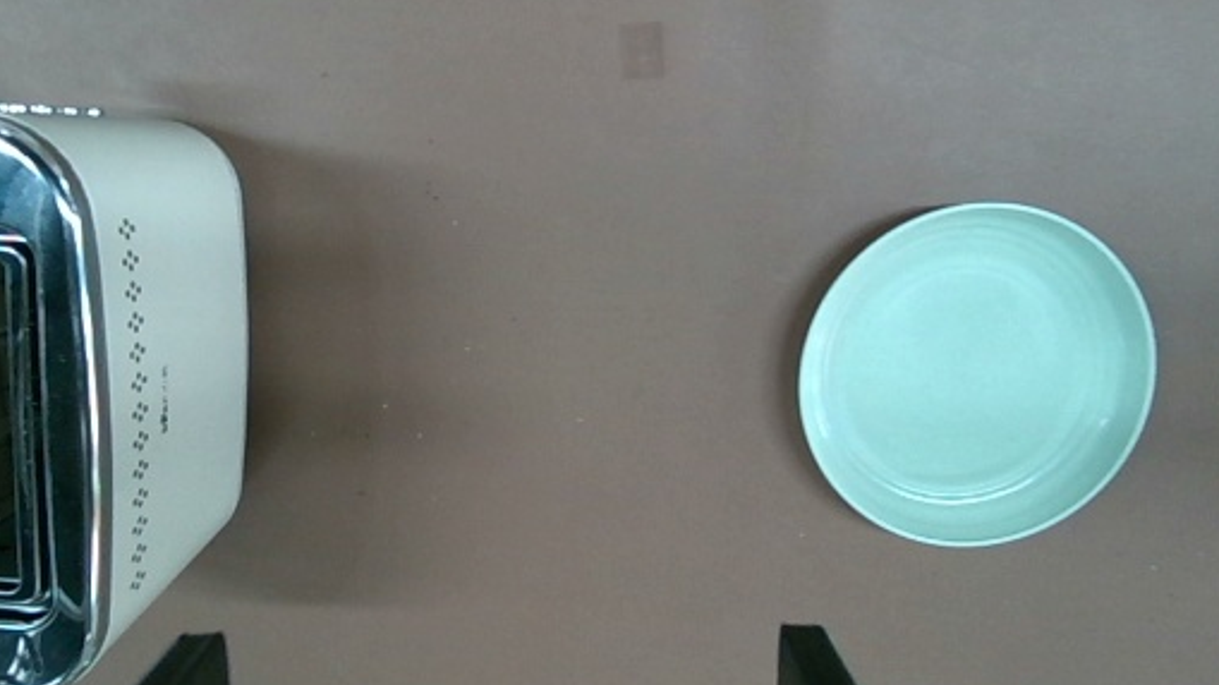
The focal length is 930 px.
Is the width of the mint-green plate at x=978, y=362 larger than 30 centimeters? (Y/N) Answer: N
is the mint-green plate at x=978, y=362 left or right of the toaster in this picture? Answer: Right
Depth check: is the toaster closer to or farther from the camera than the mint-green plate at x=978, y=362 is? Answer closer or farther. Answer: Closer
